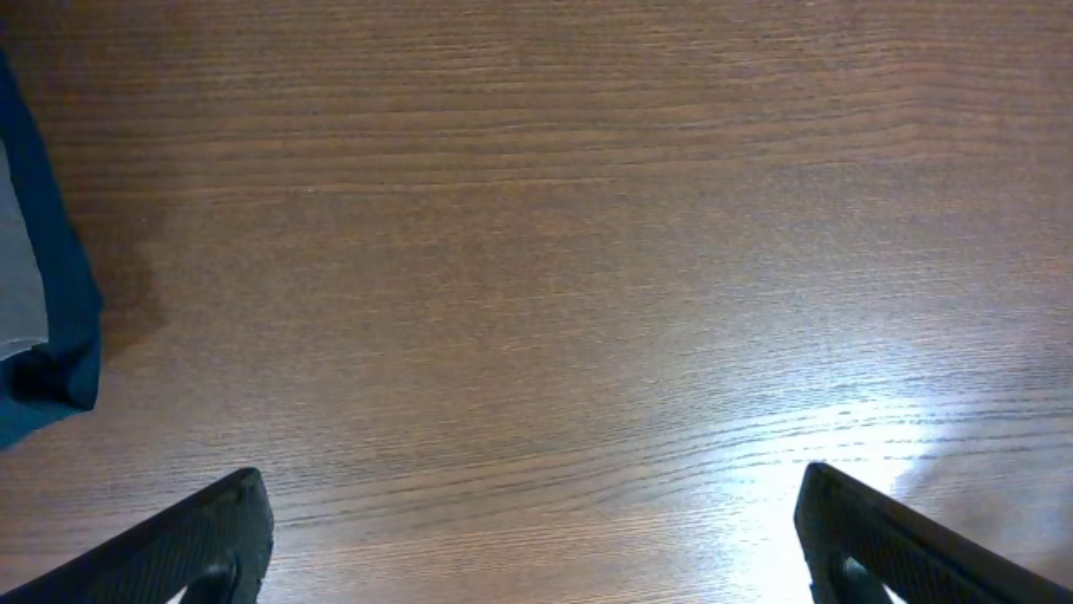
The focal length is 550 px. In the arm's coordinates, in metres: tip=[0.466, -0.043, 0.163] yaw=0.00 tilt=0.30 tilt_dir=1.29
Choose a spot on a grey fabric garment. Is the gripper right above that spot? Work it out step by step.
Grey fabric garment: pixel (31, 328)
Going straight down, the gripper lands at: (506, 312)
Error right in the image: about -0.176 m
Error up in the image: about 0.005 m, ignoring height (the point only appears below the landing spot because of the viewpoint)
Image right, in the arm's axes = (cos(yaw), sin(yaw)) = (cos(0.00), sin(0.00)) = (1.000, 0.000)
Image up, in the arm's axes = (-sin(yaw), cos(yaw)) = (0.000, 1.000)
Move = error right * image right + error up * image up = -0.176 * (1.000, 0.000) + 0.005 * (0.000, 1.000) = (-0.176, 0.005) m
Goal = tip + move = (0.466, -0.043) + (-0.176, 0.005) = (0.290, -0.038) m
Distance to move = sqrt((-0.176)^2 + 0.005^2) = 0.176 m
Lined up (within 0.02 m)? 0.176 >= 0.02, so no
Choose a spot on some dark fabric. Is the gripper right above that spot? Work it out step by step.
Dark fabric: pixel (51, 374)
Going straight down, the gripper lands at: (506, 312)
Error right in the image: about -0.182 m
Error up in the image: about -0.017 m
Image right, in the arm's axes = (cos(yaw), sin(yaw)) = (cos(0.00), sin(0.00)) = (1.000, 0.000)
Image up, in the arm's axes = (-sin(yaw), cos(yaw)) = (0.000, 1.000)
Move = error right * image right + error up * image up = -0.182 * (1.000, 0.000) + (-0.017) * (0.000, 1.000) = (-0.182, -0.017) m
Goal = tip + move = (0.466, -0.043) + (-0.182, -0.017) = (0.284, -0.060) m
Distance to move = sqrt((-0.182)^2 + (-0.017)^2) = 0.183 m
Lined up (within 0.02 m)? 0.183 >= 0.02, so no
